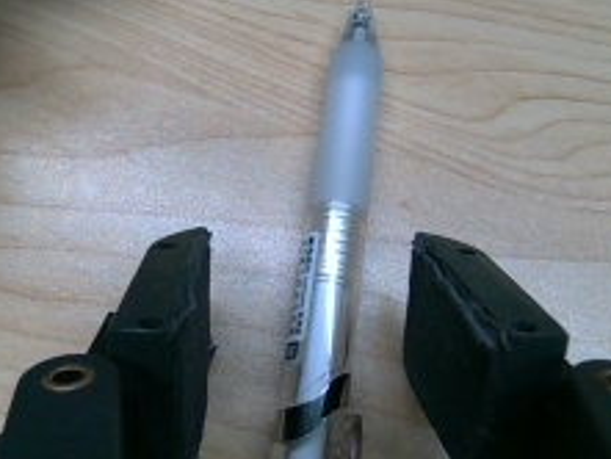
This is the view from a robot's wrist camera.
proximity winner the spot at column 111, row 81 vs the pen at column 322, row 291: the pen at column 322, row 291
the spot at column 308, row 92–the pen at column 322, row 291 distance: 52mm
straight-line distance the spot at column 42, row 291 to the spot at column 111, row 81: 50mm
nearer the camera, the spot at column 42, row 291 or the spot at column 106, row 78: the spot at column 42, row 291
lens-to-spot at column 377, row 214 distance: 123mm
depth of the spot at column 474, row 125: 134mm
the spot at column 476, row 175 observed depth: 129mm
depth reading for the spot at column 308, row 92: 135mm
